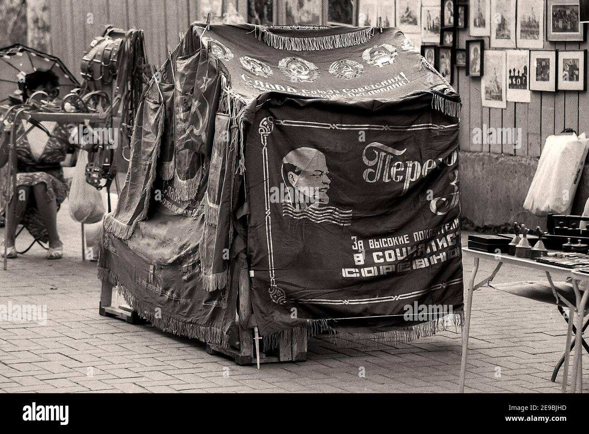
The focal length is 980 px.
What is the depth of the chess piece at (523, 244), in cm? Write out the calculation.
Endpoints: (524, 224), (519, 258)
Physical size ≈ 18.7 cm
Apparent size = √((524 - 519)² + (258 - 224)²) = 34 px
Distance from the camera = focal length × physical size / apparent size = 980 × 18.7 / 34 = 539.0 cm
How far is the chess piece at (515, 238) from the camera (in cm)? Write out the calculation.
Endpoints: (517, 222), (510, 255)
Physical size ≈ 18.6 cm
Apparent size = √((517 - 510)² + (255 - 222)²) = 34 px
Distance from the camera = focal length × physical size / apparent size = 980 × 18.6 / 34 = 536.1 cm
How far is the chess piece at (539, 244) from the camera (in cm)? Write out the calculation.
Endpoints: (539, 227), (539, 257)
Physical size ≈ 16.2 cm
Apparent size = 257 - 227 = 30 px
Distance from the camera = focal length × physical size / apparent size = 980 × 16.2 / 30 = 529.2 cm
